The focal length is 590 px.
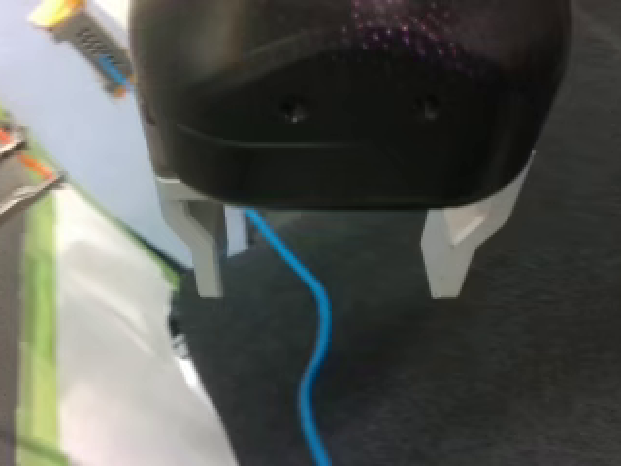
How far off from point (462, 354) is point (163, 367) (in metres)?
0.38

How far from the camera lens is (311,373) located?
0.80 metres

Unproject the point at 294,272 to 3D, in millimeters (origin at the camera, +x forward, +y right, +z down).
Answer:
(864, -24, 59)

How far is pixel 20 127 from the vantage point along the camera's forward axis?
0.71 m

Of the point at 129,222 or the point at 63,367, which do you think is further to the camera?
the point at 129,222

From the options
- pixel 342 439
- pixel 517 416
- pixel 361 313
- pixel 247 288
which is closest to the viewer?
pixel 517 416

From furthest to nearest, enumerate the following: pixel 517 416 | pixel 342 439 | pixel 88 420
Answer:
1. pixel 342 439
2. pixel 517 416
3. pixel 88 420

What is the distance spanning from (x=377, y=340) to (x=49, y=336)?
0.43 metres

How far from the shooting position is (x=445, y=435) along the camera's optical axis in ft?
2.31

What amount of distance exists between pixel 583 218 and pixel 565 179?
0.06 metres

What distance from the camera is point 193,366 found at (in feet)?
2.75

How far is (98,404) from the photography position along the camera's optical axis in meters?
0.52

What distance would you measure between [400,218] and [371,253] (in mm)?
65

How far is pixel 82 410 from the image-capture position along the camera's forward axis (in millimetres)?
487

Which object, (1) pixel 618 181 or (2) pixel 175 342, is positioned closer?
(1) pixel 618 181

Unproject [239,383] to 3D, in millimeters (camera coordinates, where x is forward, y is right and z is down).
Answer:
(814, -99, 210)

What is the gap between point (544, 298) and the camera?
740mm

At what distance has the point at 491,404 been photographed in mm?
695

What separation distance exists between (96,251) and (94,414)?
0.865 feet

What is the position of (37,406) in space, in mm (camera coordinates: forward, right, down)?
(434, -205, 131)

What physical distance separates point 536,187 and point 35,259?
618 millimetres

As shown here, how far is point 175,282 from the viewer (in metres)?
0.94

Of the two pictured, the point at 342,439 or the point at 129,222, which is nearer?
the point at 342,439
